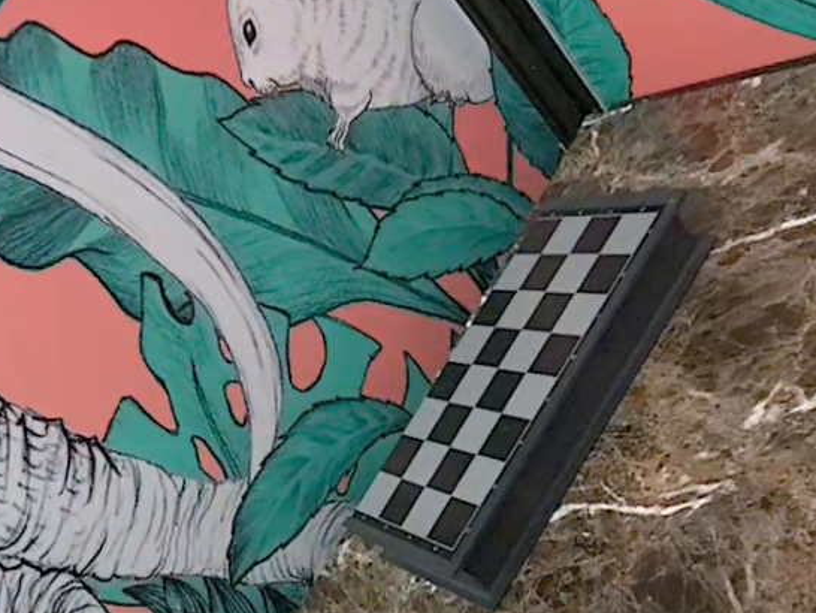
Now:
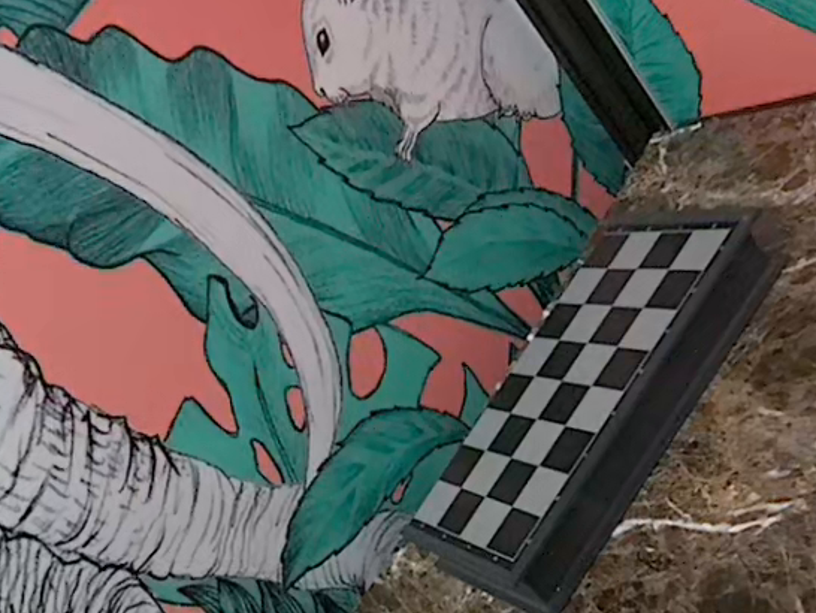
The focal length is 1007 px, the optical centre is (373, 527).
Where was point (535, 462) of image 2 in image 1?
[473, 451]
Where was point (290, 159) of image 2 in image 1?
[220, 152]
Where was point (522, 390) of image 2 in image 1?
[459, 378]
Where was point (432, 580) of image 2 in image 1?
[378, 571]
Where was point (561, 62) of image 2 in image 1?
[492, 46]
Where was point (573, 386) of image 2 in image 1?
[508, 373]
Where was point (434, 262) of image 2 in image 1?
[371, 251]
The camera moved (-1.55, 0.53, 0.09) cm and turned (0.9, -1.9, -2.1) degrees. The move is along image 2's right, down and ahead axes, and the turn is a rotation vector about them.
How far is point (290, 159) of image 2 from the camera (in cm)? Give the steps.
Same point in image 1: (220, 152)
Lens distortion: small, but non-square pixels can throw off triangulation
Estimated depth ~ 68.4 cm
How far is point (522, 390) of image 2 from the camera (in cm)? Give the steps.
Same point in image 1: (459, 378)
Lens distortion: small, but non-square pixels can throw off triangulation
Estimated depth ~ 63.9 cm
